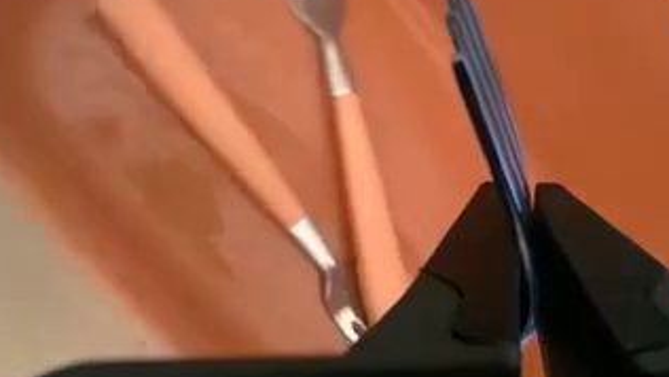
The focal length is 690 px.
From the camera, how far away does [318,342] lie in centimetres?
28.6

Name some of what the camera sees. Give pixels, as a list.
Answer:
- tines (487, 96)

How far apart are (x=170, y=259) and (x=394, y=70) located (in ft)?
0.372

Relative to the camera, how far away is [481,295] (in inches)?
2.78

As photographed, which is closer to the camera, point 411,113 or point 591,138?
point 591,138

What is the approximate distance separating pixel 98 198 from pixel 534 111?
0.168 m

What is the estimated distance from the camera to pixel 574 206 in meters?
0.095

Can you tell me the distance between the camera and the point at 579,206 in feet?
0.308

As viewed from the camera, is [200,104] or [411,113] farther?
[411,113]

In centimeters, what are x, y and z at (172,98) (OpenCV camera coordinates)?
(-5.7, -3.3, 26.1)

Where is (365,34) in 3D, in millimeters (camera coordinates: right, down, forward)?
(13, -63, 282)

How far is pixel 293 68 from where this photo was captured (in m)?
0.276

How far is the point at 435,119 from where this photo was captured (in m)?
0.293

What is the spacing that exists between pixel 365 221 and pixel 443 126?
0.182 ft

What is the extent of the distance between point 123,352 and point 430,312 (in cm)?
21.9

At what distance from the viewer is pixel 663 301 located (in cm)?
6.7

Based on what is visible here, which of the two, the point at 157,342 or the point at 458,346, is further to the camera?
the point at 157,342

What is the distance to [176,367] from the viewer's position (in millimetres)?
40
